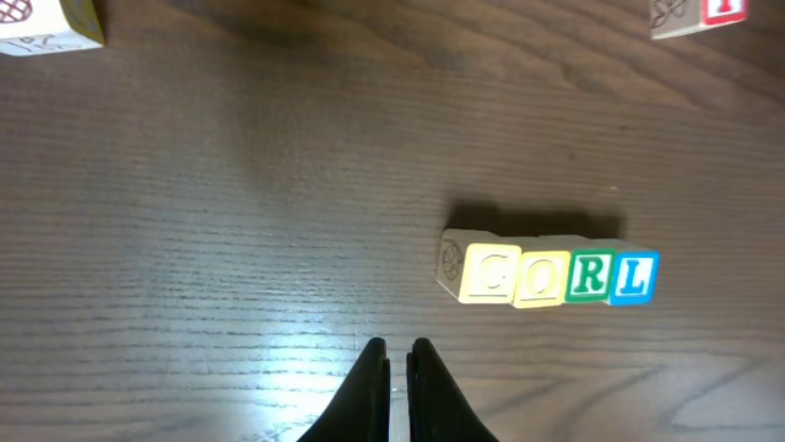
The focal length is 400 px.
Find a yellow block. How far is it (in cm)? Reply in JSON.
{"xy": [543, 265], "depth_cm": 20.2}
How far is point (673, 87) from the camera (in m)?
0.239
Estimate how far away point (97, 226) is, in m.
0.169
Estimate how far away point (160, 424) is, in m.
0.194
